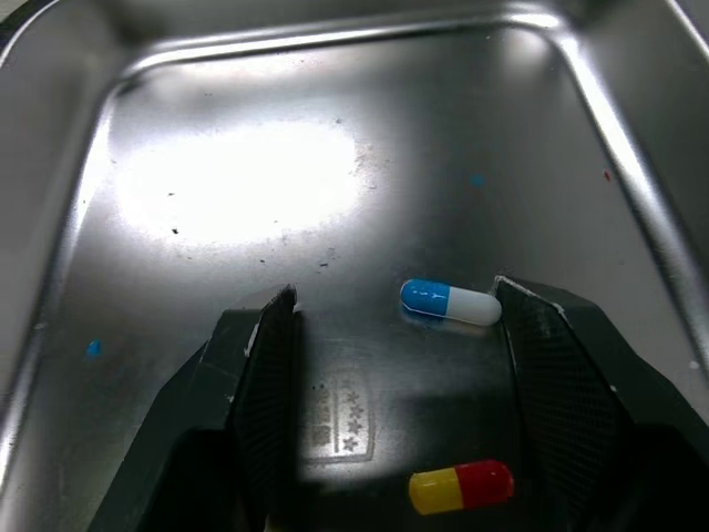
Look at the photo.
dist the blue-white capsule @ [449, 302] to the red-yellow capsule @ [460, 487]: 38 mm.
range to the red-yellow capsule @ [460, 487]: 81 mm.
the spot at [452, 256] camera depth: 107 mm.
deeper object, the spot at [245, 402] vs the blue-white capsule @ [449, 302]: The blue-white capsule @ [449, 302].
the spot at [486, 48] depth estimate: 144 mm.
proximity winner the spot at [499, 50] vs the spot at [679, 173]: The spot at [679, 173].
